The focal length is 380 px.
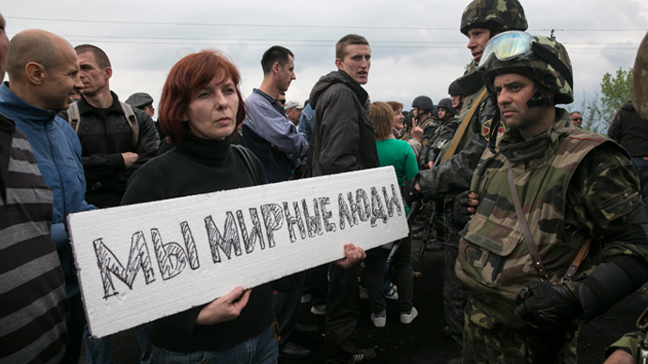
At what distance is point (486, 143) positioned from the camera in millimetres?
2664

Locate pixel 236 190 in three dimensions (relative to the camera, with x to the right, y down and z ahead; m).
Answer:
(-0.37, 0.04, 1.59)

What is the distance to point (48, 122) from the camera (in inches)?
81.5

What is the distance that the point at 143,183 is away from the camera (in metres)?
1.49

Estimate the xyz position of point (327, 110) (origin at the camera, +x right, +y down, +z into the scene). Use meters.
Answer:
(0.03, -0.60, 3.16)

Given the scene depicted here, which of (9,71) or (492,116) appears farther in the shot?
(492,116)

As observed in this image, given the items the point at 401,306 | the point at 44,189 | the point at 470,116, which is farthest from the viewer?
the point at 401,306

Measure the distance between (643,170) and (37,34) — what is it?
25.5 ft

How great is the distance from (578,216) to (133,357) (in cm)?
393

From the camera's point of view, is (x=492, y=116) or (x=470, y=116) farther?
(x=470, y=116)

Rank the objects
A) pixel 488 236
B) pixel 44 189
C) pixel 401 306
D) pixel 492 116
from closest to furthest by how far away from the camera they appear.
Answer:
pixel 44 189 < pixel 488 236 < pixel 492 116 < pixel 401 306

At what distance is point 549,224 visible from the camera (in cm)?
169

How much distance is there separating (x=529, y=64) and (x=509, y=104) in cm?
21

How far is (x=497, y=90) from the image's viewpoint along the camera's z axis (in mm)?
2047

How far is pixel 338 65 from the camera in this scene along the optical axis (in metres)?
3.67

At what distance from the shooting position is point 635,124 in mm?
6230

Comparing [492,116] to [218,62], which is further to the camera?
[492,116]

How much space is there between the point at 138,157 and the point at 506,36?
2805 millimetres

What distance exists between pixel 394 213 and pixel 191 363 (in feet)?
4.24

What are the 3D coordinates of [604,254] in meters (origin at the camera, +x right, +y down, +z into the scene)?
(1.23, 0.32, 1.66)

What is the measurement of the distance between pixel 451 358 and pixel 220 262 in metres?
2.85

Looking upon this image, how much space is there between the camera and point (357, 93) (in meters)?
3.38

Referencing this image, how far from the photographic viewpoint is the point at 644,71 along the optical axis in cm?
126
